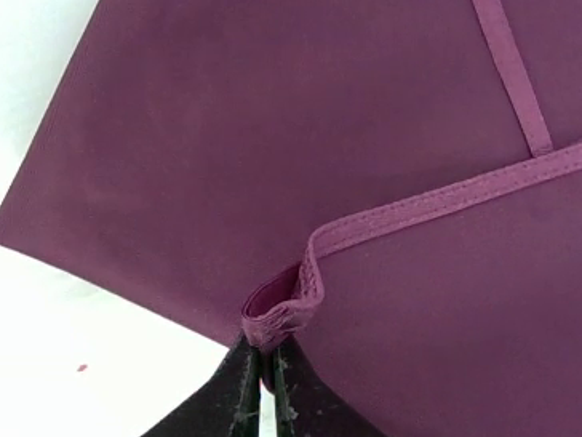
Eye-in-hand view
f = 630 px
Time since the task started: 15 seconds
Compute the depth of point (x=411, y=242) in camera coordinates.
Estimated at 0.189m.
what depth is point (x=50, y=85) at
The camera is 0.189m from point (x=50, y=85).
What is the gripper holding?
It is pinching the edge of a maroon piece of fabric.
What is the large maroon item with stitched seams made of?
Fabric
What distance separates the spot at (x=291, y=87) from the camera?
It's roughly 0.190m from the lens.
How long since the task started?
15 seconds
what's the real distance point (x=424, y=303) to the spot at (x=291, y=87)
Just about 0.076m.
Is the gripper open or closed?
Closed, or nearly so
